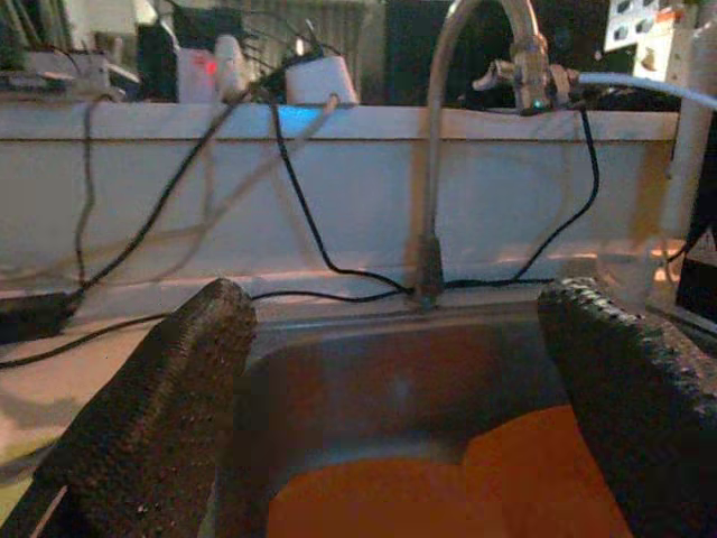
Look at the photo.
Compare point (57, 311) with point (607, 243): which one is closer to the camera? Point (57, 311)
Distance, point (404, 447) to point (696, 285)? Roughly 38.2 centimeters
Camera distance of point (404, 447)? Roughly 52.4 centimeters
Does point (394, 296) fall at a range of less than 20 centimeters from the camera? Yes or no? No
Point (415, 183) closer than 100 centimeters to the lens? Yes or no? Yes
